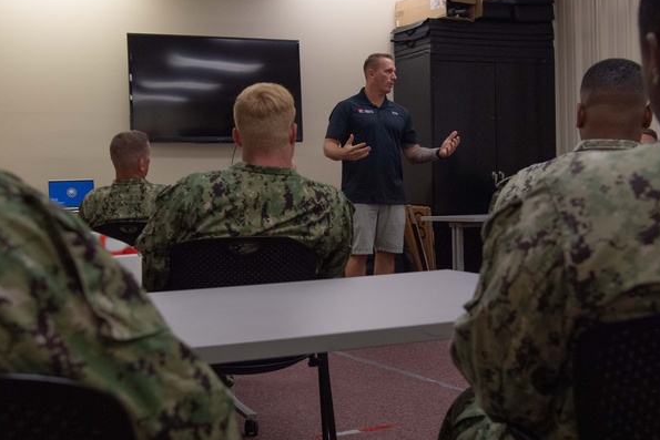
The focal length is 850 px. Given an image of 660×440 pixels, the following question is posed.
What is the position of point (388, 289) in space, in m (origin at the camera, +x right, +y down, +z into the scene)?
(0.12, 0.15, 1.77)

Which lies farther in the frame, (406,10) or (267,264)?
(406,10)

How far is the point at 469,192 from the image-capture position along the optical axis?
696cm

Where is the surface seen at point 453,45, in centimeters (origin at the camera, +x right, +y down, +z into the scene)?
(97, -138, 677)

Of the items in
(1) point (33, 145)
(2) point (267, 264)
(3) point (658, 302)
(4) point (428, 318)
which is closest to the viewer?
(3) point (658, 302)

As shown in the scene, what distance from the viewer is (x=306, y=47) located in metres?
7.00

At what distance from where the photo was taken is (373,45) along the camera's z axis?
7209 mm

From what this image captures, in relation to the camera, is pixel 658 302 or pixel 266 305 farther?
pixel 266 305

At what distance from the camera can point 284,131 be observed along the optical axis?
2.53 m

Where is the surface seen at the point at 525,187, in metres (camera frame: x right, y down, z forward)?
(0.49, -0.08, 2.14)

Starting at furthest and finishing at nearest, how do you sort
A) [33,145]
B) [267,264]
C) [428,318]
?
[33,145] > [267,264] > [428,318]

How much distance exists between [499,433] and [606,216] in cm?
40

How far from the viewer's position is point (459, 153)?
270 inches

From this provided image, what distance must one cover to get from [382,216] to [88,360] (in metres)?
4.86

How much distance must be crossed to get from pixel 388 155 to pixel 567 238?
458 cm

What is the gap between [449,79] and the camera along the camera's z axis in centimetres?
678

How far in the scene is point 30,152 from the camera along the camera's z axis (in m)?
6.21

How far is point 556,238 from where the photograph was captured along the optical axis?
938 millimetres

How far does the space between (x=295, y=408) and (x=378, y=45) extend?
449 cm

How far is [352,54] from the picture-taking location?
23.4 feet

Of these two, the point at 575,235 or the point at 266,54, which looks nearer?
the point at 575,235

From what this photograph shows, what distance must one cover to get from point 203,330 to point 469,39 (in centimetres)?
588

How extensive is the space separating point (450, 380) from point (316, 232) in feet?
5.32
